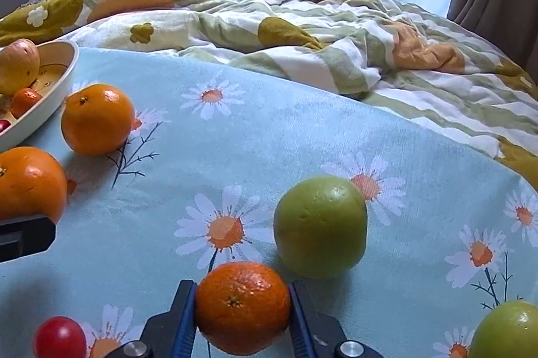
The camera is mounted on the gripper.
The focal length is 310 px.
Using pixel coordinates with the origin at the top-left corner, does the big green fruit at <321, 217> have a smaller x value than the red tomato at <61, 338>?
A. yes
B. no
B

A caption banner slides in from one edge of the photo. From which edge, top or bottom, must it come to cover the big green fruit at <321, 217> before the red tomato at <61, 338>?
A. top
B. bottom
A

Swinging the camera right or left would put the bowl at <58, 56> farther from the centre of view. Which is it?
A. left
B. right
B

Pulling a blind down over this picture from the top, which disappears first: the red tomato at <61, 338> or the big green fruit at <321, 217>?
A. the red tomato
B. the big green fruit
B

